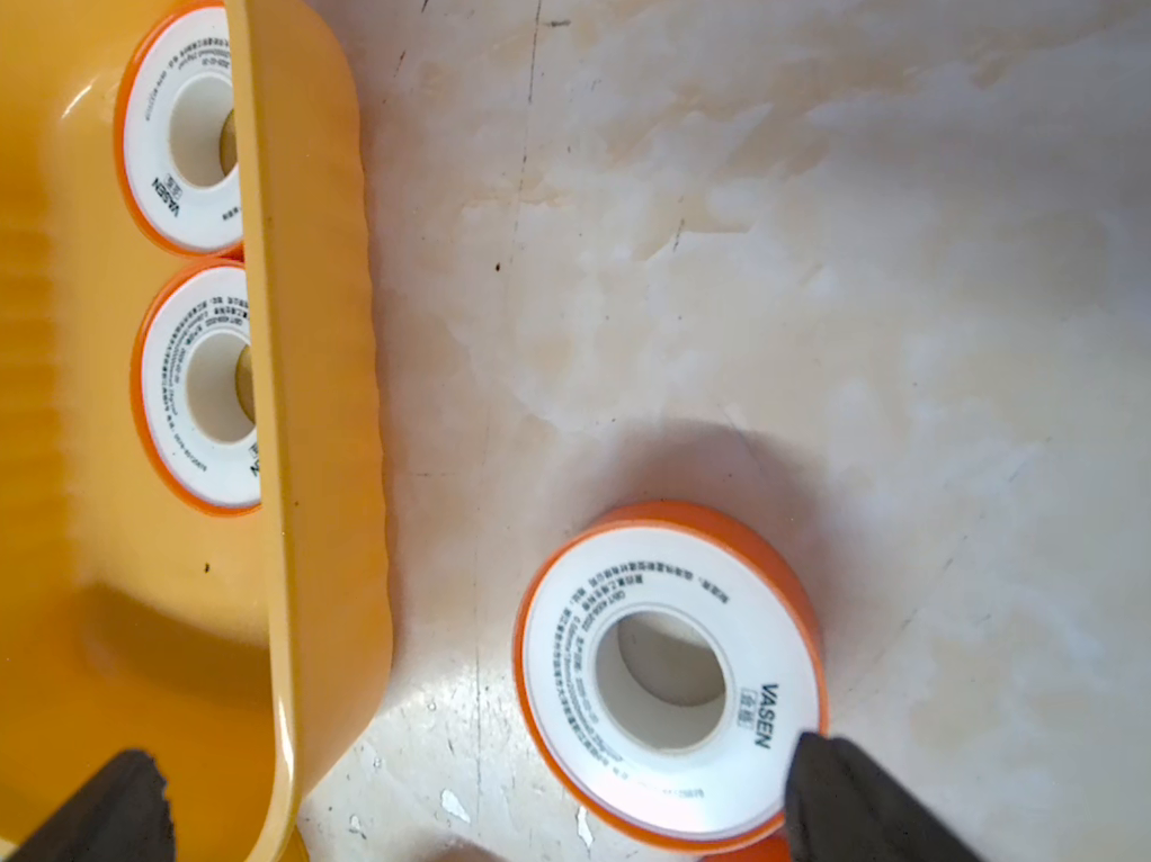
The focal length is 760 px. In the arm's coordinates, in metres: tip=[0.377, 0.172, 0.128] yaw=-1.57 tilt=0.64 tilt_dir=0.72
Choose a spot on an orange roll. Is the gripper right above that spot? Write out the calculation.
Orange roll: at (672, 674)
Going straight down, the gripper lands at: (655, 592)
Error right in the picture ≈ 0.000 m
Error up in the picture ≈ -0.026 m
Picture right, in the arm's axes = (cos(yaw), sin(yaw)) = (cos(-1.57), sin(-1.57)) = (0.001, -1.000)
Picture up, in the arm's axes = (-sin(yaw), cos(yaw)) = (1.000, 0.001)
Move = error right × picture right + error up × picture up = 0.000 × (0.001, -1.000) + (-0.026) × (1.000, 0.001) = (-0.026, 0.000) m
Target = tip + move = (0.377, 0.172) + (-0.026, 0.000) = (0.351, 0.172) m
Length of the move = √((-0.026)² + 0.000²) = 0.026 m
Lined up (within 0.02 m)? 0.026 ≥ 0.02, so no
